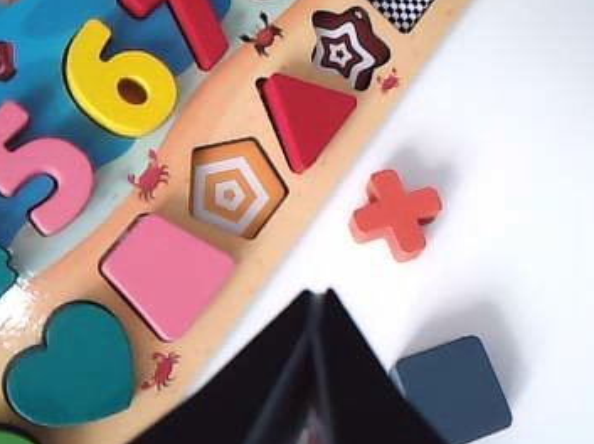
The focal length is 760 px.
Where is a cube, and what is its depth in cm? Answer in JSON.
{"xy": [453, 389], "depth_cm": 28.1}
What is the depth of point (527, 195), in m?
0.332
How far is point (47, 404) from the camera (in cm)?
24.3
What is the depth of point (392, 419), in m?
0.080
